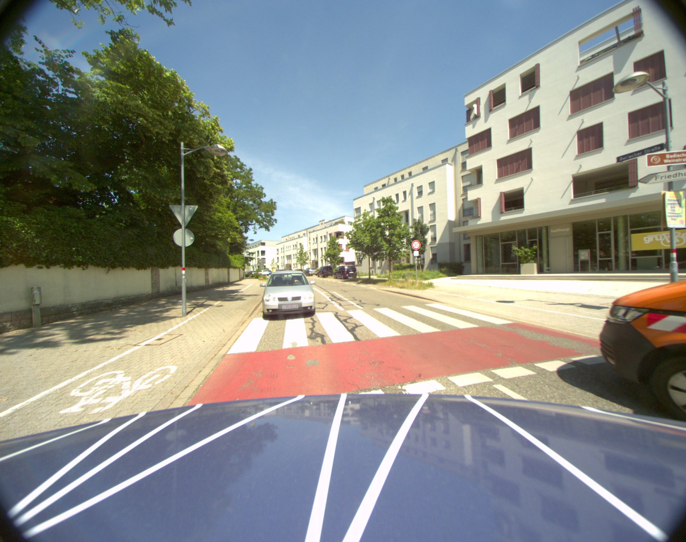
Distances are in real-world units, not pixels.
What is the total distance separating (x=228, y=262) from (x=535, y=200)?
25.5m

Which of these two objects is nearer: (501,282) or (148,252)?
(148,252)

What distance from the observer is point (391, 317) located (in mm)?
7676

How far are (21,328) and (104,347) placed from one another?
329 cm

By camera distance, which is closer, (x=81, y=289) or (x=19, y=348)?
(x=19, y=348)

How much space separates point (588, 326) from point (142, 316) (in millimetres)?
13228

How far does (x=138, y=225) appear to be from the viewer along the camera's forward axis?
9847 millimetres

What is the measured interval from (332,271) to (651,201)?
29.8m

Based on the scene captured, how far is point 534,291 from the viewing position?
11.9 m

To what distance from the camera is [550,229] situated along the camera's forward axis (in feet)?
57.0

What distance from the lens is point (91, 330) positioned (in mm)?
6729

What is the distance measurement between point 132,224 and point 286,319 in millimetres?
8064

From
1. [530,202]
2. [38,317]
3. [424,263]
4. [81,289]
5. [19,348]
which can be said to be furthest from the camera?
[424,263]

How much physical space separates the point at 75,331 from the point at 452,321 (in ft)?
34.4

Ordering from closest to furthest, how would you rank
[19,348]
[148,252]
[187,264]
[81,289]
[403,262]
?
1. [19,348]
2. [81,289]
3. [148,252]
4. [187,264]
5. [403,262]

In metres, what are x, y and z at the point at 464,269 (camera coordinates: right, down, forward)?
(15.02, -0.53, 29.99)

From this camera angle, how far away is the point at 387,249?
18224mm

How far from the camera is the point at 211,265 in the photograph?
55.9 feet

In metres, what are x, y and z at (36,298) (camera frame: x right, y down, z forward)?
(-8.34, 0.68, 6.52)

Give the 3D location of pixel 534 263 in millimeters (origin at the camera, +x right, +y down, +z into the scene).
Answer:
(13559, -743, 17191)

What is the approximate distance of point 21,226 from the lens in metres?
6.42

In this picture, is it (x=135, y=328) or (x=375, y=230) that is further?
(x=375, y=230)

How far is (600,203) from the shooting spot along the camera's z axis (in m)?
15.4
